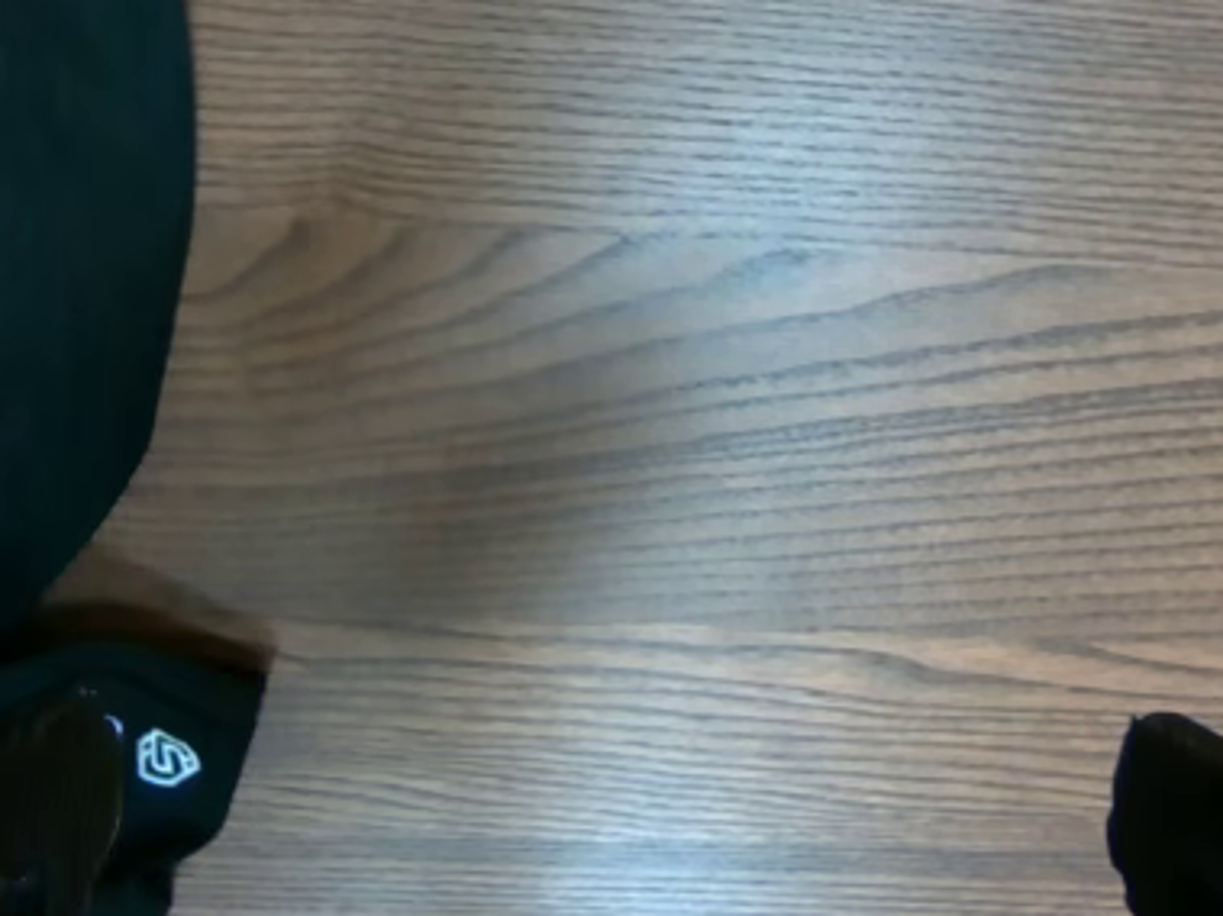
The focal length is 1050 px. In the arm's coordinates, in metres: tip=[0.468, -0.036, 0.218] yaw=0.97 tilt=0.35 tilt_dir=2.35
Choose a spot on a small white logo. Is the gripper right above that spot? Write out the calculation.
Small white logo: at (172, 762)
Where the gripper would land: (568, 408)
Error right in the image: about -0.117 m
Error up in the image: about -0.106 m
Image right, in the arm's axes = (cos(yaw), sin(yaw)) = (cos(0.97), sin(0.97)) = (0.565, 0.825)
Image up, in the arm's axes = (-sin(yaw), cos(yaw)) = (-0.825, 0.565)
Move = error right * image right + error up * image up = -0.117 * (0.565, 0.825) + (-0.106) * (-0.825, 0.565) = (0.021, -0.156) m
Target = tip + move = (0.468, -0.036) + (0.021, -0.156) = (0.489, -0.192) m
Distance to move = sqrt(0.021^2 + (-0.156)^2) = 0.157 m
Lined up (within 0.02 m)? 0.157 >= 0.02, so no
